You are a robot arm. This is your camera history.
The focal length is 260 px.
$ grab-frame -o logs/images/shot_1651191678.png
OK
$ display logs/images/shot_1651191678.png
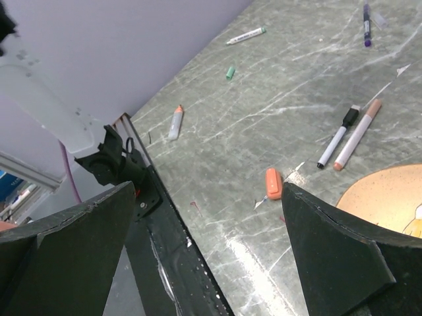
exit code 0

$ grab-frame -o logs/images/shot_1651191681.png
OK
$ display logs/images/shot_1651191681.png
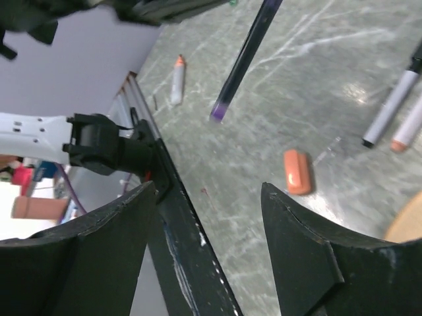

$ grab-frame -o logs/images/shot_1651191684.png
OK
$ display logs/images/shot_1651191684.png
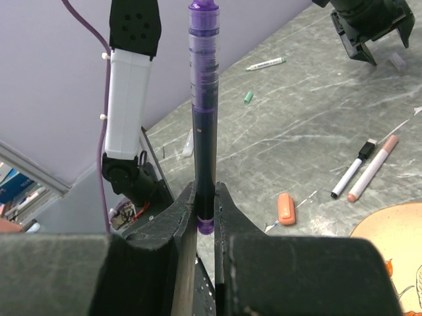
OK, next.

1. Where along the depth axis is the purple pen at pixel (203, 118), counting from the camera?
It's roughly 97 mm from the lens.
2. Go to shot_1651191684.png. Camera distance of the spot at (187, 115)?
The spot at (187, 115) sits about 722 mm away.
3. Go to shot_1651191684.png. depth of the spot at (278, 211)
Looks like 390 mm.
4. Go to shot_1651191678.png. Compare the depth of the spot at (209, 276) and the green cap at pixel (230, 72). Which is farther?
Farther: the green cap at pixel (230, 72)
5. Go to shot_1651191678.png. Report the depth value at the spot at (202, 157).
514 mm.
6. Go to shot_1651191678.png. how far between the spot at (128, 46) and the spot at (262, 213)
Roughly 571 mm in a straight line.
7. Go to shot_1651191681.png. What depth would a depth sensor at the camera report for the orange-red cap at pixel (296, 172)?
The depth is 262 mm.
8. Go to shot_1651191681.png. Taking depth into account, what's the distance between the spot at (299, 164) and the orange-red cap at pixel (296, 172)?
About 8 mm apart.
